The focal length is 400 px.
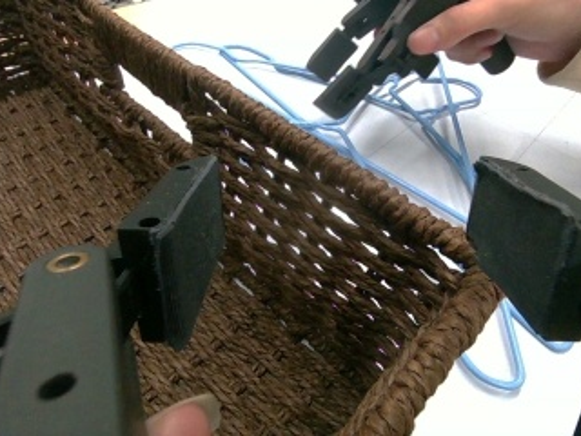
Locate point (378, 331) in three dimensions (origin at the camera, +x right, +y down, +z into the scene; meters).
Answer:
(0.036, 0.046, 0.158)

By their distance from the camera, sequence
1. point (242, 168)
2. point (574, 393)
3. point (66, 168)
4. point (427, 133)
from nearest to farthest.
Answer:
point (242, 168), point (574, 393), point (66, 168), point (427, 133)

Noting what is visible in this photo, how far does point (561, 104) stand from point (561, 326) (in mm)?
424

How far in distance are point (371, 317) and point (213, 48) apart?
359 millimetres

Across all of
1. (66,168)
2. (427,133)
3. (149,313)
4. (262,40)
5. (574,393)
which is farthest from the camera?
(262,40)

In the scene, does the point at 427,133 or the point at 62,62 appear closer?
the point at 62,62

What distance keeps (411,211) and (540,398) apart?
15.8 cm

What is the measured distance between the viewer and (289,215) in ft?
0.547

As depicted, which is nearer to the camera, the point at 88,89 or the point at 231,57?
the point at 88,89

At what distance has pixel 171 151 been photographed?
0.726 ft

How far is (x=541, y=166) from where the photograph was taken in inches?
12.91

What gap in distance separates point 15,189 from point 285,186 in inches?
8.09

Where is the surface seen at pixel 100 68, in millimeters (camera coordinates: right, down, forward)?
(-111, -88, 239)

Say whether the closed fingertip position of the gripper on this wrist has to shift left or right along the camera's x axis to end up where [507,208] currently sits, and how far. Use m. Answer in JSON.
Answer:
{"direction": "right", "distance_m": 0.036}

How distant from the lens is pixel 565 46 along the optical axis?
0.250 metres

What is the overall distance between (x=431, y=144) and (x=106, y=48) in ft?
0.832

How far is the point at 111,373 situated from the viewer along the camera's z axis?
0.051 meters

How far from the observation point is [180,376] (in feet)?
0.642

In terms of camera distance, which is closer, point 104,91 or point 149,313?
point 149,313

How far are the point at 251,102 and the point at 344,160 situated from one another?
0.048 meters

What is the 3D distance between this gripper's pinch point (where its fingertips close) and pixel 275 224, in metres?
0.073

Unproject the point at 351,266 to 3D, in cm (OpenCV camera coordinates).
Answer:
(2.4, 1.8, 15.0)

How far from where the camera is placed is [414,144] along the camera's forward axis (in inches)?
13.23

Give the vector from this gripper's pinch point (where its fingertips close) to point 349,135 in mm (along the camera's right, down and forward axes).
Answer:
(38, -67, 231)

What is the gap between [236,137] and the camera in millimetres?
174

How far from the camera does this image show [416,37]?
9.28 inches

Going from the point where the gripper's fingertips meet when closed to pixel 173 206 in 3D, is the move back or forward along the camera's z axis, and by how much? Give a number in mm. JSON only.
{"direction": "back", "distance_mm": 24}
